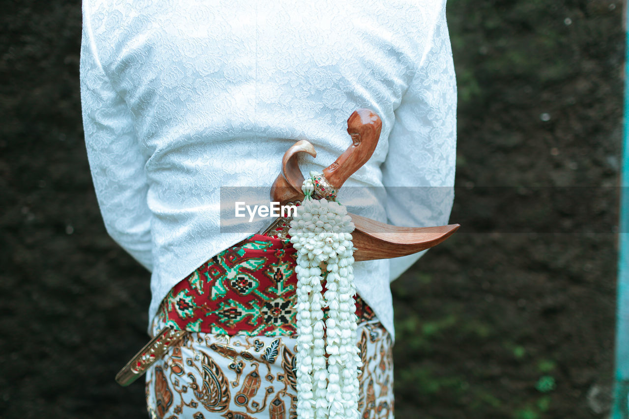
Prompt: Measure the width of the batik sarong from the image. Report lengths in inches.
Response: 12.7 inches

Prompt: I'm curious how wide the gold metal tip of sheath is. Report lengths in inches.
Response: 1.0 inches

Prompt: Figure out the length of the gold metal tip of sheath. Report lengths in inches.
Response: 4.8 inches

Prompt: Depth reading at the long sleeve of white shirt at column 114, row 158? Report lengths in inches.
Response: 36.7 inches

